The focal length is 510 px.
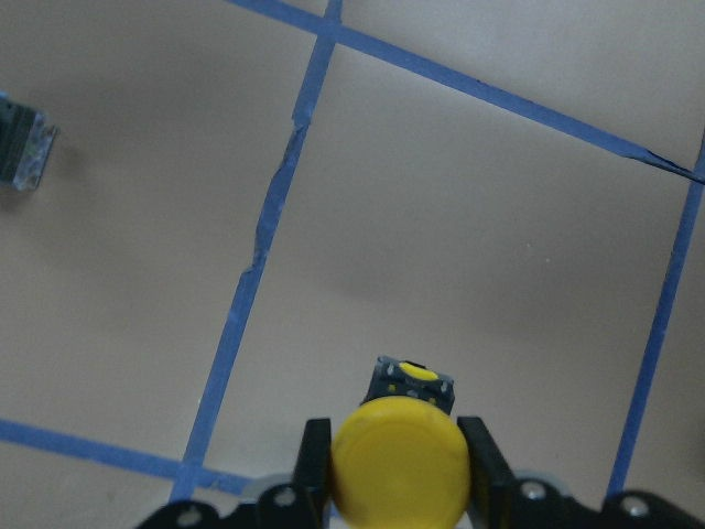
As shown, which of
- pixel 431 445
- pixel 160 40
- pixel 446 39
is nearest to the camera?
pixel 431 445

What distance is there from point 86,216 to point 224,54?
0.350 feet

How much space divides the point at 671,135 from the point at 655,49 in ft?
0.172

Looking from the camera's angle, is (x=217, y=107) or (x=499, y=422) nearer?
(x=217, y=107)

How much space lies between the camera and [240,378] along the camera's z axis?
0.263 meters

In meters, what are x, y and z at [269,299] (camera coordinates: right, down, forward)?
(-0.047, 0.020, 0.266)

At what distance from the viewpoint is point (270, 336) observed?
266mm

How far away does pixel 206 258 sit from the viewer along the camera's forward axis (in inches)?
10.23

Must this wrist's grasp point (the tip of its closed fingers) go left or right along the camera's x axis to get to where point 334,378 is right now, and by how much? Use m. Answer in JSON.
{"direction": "left", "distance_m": 0.024}

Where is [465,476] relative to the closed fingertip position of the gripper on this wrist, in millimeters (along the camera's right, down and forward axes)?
(18, -1, -20)

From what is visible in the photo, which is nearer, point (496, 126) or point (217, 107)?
point (217, 107)

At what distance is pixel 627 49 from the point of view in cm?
30.1

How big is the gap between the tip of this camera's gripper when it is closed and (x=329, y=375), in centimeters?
11.5

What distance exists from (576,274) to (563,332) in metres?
0.034

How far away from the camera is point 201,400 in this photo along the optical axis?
10.22 inches

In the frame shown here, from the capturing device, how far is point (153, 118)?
255 millimetres

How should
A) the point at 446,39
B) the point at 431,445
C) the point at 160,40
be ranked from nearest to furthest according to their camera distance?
the point at 431,445 < the point at 160,40 < the point at 446,39

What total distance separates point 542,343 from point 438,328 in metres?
0.063

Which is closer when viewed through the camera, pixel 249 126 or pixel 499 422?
pixel 249 126

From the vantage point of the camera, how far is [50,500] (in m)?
0.247

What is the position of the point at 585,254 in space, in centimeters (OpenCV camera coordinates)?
(13.3, -0.4, 29.8)

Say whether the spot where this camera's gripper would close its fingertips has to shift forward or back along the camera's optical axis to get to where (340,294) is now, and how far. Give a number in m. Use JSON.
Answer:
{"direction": "forward", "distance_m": 0.113}

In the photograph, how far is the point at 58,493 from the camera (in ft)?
0.811

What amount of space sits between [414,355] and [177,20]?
21.3 cm

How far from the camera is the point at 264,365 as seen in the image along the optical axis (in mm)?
265

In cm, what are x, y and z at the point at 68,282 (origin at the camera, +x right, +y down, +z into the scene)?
(-14.2, 1.1, 24.8)

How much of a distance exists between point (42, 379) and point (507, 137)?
27.3 centimetres
